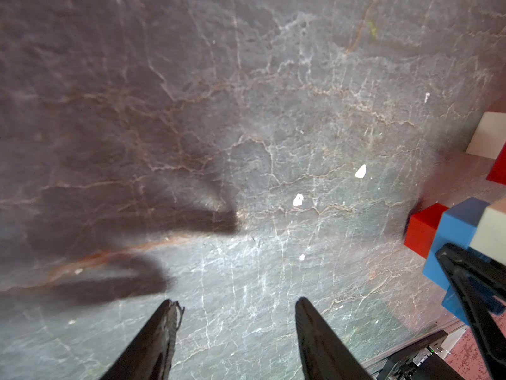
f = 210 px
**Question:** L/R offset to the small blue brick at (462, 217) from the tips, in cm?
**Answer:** right by 15.8

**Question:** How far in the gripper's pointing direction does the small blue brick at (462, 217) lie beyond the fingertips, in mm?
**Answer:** 62

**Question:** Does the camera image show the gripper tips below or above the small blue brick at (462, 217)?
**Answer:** below

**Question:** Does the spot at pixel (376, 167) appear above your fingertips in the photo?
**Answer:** yes

